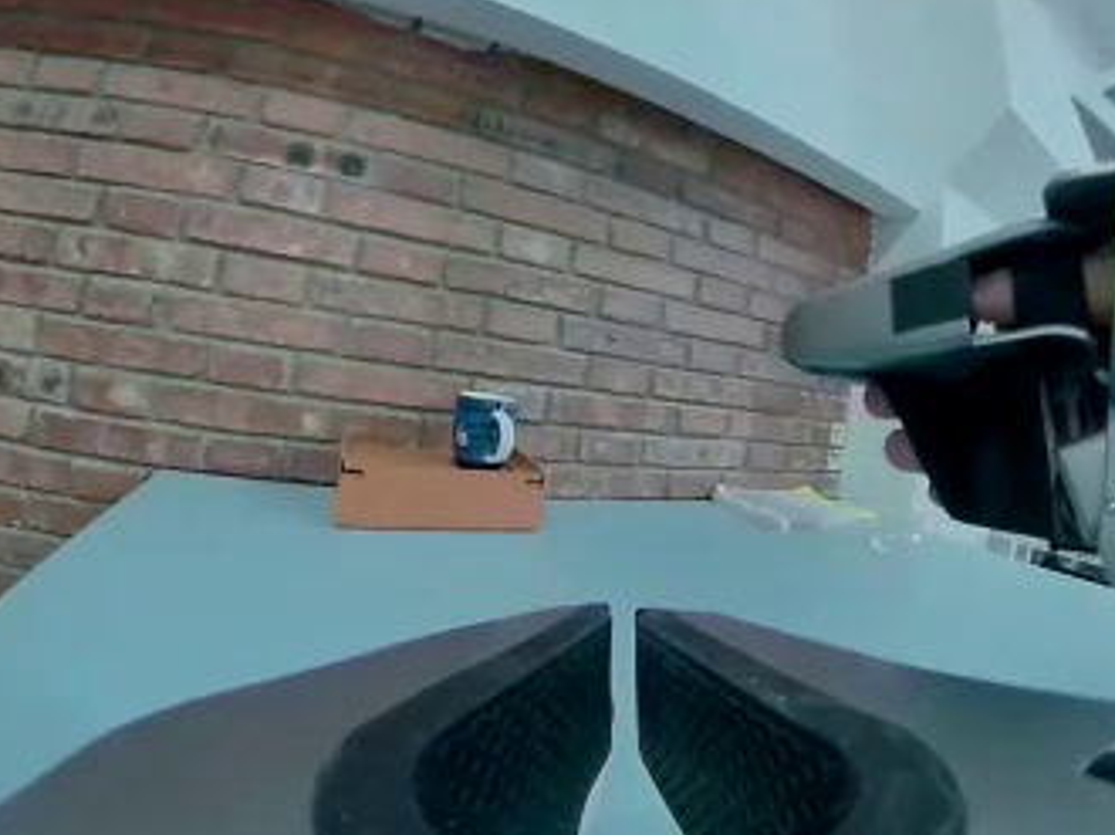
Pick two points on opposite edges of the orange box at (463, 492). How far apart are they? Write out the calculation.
True span ~ 23.2 cm
Edges: (340, 482), (542, 499)
Span in the image = sqrt((542 - 340)**2 + (499 - 482)**2) = 203 px
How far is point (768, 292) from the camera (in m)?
0.962
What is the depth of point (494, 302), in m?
0.724
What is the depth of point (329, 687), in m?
0.065
